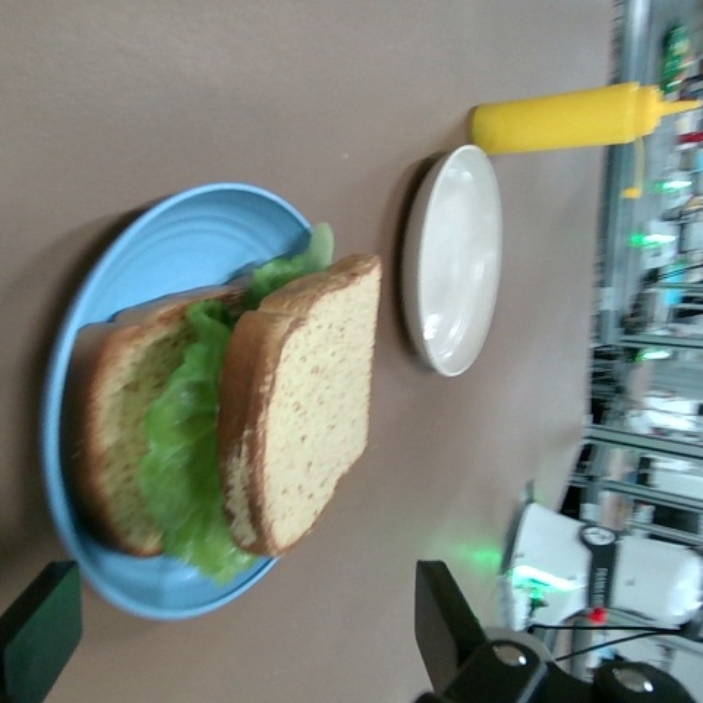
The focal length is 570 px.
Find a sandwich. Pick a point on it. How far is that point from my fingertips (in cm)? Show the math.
Where the fingertips would meet: at (250, 572), depth ≈ 16.4 cm
Sandwich: at (217, 403), depth ≈ 21.4 cm
Ahead = object depth - fingertip depth = 21.4 - 16.4 = 5.0 cm
Right of the fingertips ≈ -1.5 cm
Down from the fingertips ≈ -4.5 cm
Distance = sqrt(ahead^2 + right^2 + down^2) = sqrt(5.0^2 + (-1.5)^2 + (-4.5)^2) = 6.9 cm
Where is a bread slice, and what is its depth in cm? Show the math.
Pixel: (296, 384)
Opposite edges: (282, 552), (305, 277)
Apparent size = sqrt((305 - 282)^2 + (552 - 277)^2) = 276 px
True size ≈ 11.5 cm
Depth = focal length * true size / apparent size = 570 * 11.5 / 276 = 23.8 cm
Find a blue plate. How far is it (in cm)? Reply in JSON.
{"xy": [208, 233], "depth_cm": 27.2}
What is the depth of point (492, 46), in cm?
58.3
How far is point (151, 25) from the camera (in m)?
0.240
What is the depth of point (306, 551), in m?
0.395
